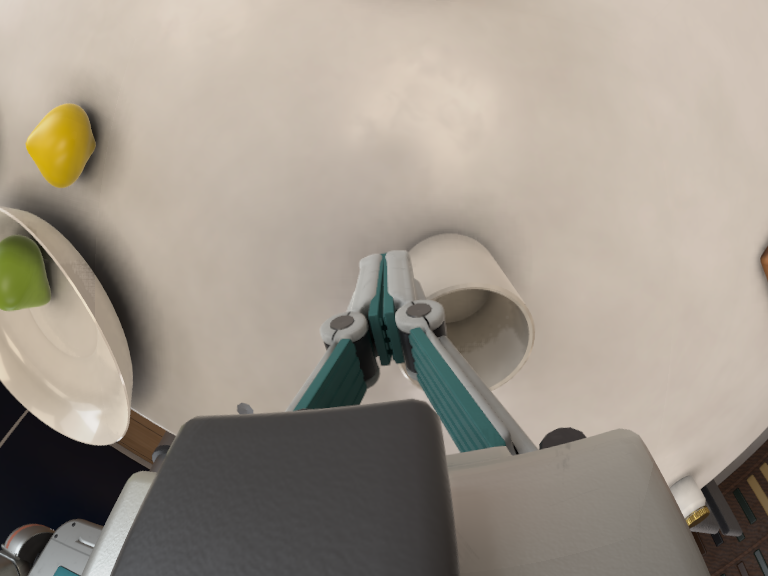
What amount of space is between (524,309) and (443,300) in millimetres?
107

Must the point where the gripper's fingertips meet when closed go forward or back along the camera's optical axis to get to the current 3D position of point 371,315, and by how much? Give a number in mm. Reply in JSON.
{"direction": "back", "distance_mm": 42}

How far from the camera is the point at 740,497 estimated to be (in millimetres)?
1457

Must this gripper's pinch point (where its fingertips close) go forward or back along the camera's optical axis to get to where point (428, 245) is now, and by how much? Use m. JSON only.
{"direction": "forward", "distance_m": 0.100}

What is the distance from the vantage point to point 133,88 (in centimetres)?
22.9

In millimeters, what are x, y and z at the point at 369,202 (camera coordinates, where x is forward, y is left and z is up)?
(279, 11, 66)

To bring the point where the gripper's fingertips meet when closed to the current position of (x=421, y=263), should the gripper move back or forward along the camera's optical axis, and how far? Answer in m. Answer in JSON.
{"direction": "forward", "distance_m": 0.080}

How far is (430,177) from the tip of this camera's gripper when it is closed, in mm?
132

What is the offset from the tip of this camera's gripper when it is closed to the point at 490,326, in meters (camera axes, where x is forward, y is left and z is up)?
(0.113, -0.083, -0.031)

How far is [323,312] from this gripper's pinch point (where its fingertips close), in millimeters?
164

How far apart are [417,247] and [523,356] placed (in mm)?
115

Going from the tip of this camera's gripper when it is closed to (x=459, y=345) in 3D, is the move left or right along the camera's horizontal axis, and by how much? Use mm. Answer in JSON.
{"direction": "right", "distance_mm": 59}

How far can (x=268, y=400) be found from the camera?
0.379 meters

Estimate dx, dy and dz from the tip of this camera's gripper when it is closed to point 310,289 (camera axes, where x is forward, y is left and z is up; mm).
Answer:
(142, 66, -1)

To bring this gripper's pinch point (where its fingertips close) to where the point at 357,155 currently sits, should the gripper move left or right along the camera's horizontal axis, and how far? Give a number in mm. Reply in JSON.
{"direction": "left", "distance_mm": 22}

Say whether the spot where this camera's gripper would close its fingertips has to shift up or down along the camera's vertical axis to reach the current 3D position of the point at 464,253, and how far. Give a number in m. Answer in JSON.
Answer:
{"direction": "up", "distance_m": 0.024}

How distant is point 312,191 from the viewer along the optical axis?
27.5 centimetres

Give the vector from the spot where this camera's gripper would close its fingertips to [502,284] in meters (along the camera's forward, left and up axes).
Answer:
(0.038, -0.068, 0.002)

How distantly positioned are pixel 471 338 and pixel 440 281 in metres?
0.098

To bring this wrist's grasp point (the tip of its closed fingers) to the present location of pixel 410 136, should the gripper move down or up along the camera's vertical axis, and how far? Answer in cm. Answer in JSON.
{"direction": "up", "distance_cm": 11.1}
